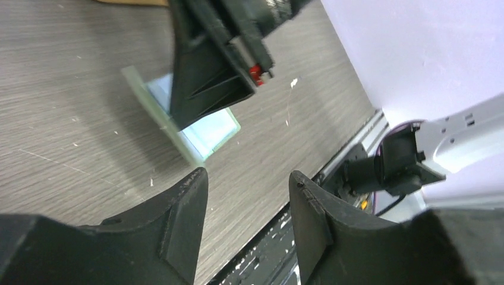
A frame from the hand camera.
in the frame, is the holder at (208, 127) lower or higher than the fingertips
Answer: higher
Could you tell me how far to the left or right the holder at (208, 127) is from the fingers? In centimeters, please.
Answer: left by 5cm
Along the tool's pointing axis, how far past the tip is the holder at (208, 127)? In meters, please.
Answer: 0.12m
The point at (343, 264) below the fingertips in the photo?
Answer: yes
